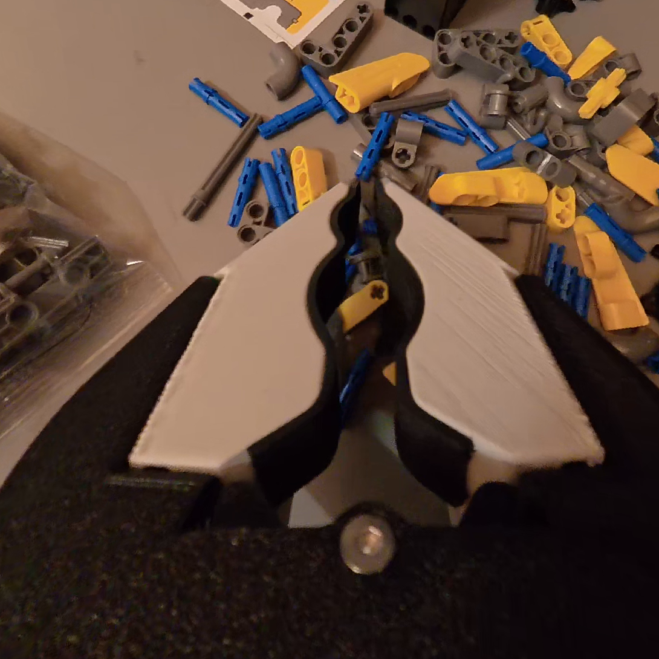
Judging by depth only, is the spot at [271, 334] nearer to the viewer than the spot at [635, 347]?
yep
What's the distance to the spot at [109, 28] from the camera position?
169 mm
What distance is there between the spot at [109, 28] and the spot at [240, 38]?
48 mm
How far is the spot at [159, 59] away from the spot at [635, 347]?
187 mm
